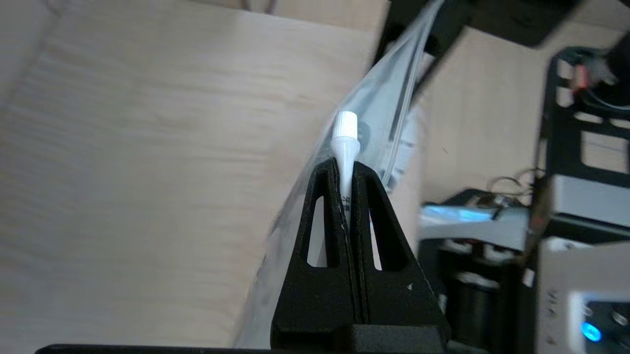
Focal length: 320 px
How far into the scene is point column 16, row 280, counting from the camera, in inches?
That's 8.9 in.
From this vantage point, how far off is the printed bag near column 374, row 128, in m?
Estimated at 0.145 m.
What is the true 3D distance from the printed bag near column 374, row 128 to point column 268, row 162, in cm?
12.8 cm or so.
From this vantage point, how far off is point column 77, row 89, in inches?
Roughly 10.9 in from the viewpoint.
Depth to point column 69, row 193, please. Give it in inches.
Depth: 9.7 in.
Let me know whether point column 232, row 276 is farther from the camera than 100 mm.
Yes
